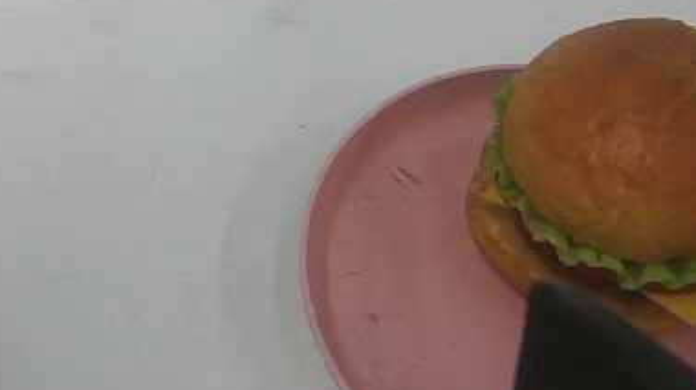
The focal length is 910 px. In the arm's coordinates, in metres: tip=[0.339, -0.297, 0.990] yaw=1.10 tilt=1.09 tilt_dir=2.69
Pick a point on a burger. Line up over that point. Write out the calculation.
Burger: pixel (640, 162)
Going straight down, the gripper lands: below the picture
Gap right in the picture ≈ 0.132 m
Gap up in the picture ≈ 0.139 m
Picture right, in the arm's axes = (cos(yaw), sin(yaw)) = (cos(1.10), sin(1.10)) = (0.454, 0.891)
Picture up, in the arm's axes = (-sin(yaw), cos(yaw)) = (-0.891, 0.454)
Move = gap right × picture right + gap up × picture up = 0.132 × (0.454, 0.891) + 0.139 × (-0.891, 0.454) = (-0.064, 0.181) m
Goal = tip + move = (0.339, -0.297) + (-0.064, 0.181) = (0.275, -0.116) m
Distance to move = √((-0.064)² + 0.181²) = 0.192 m
Lined up to begin with (within 0.02 m)? 0.192 ≥ 0.02, so no
